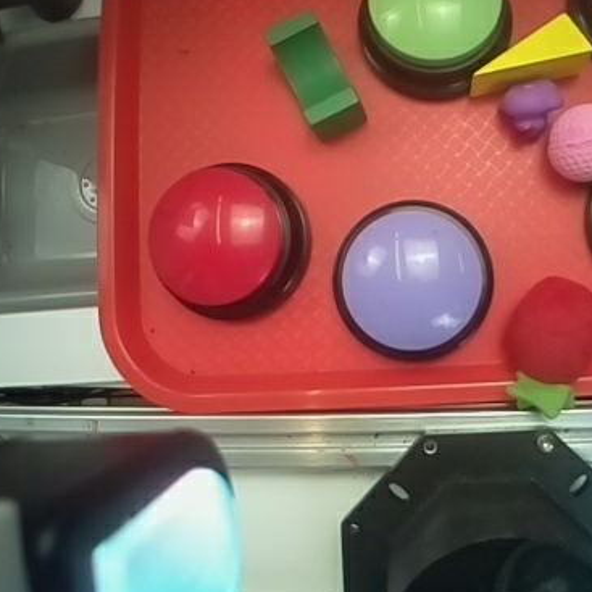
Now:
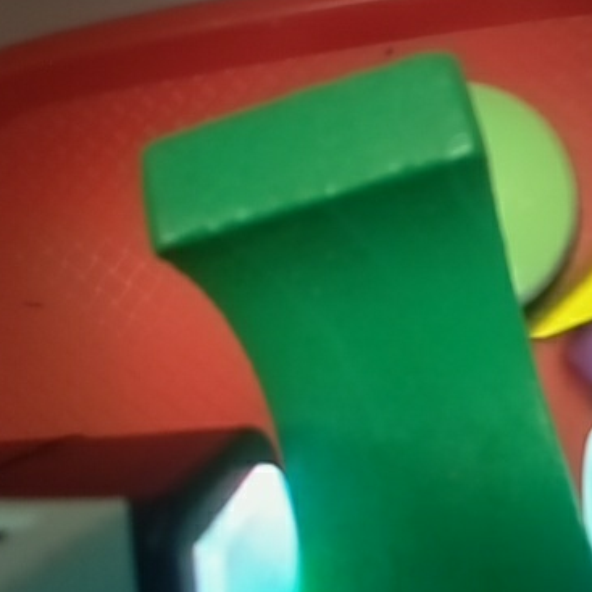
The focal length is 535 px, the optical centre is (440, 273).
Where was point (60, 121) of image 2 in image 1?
out of view
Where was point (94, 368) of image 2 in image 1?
[216, 90]
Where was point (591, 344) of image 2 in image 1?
[507, 91]
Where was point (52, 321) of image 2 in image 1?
[194, 62]
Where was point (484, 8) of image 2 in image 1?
out of view
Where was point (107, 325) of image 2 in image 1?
[227, 67]
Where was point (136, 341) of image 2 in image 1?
[244, 77]
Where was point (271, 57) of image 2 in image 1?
out of view
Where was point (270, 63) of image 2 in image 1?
out of view
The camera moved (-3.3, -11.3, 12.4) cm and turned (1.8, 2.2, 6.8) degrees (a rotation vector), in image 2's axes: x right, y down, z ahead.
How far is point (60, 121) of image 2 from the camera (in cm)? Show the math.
Same point in image 1: out of view, so can't triangulate
Depth by eye ≈ 18.8 cm
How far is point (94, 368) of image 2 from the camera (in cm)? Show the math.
Same point in image 1: (216, 90)
Lens distortion: too large to triangulate
Depth by eye ≈ 18.0 cm
